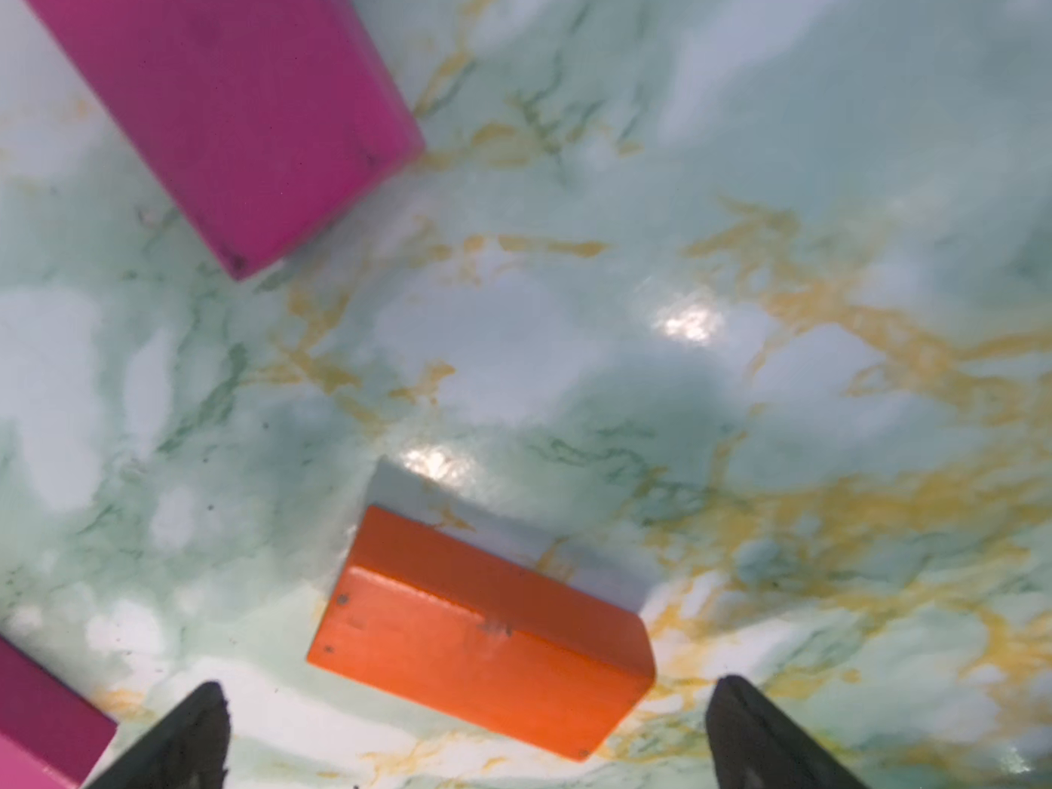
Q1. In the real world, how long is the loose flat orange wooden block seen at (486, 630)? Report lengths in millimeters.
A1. 60 millimeters.

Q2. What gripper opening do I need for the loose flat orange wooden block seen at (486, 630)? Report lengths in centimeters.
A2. 3.1 centimeters.

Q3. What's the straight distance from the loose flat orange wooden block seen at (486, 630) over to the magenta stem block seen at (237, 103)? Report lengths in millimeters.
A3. 82 millimeters.

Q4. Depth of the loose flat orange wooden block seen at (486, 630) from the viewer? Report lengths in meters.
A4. 0.090 meters.

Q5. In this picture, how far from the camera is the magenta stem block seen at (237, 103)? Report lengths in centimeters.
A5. 5.7 centimeters.

